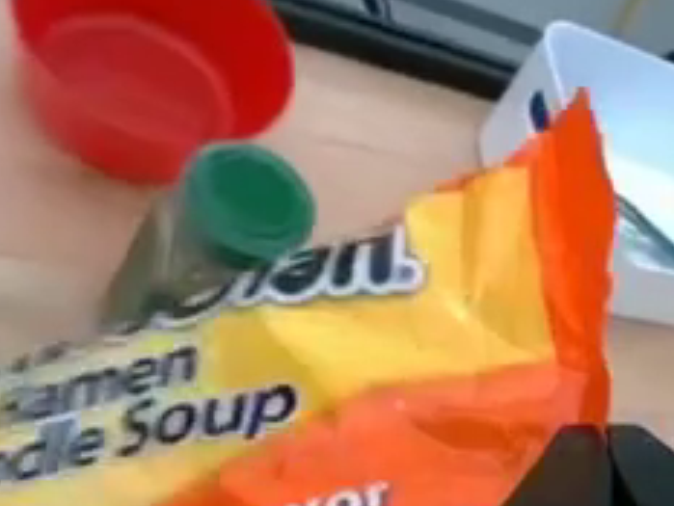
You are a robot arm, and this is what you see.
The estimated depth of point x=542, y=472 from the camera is 8.8 cm.
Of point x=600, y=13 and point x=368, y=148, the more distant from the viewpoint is point x=600, y=13.
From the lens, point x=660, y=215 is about 57.6 cm away.
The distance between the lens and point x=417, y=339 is 12.4 cm.
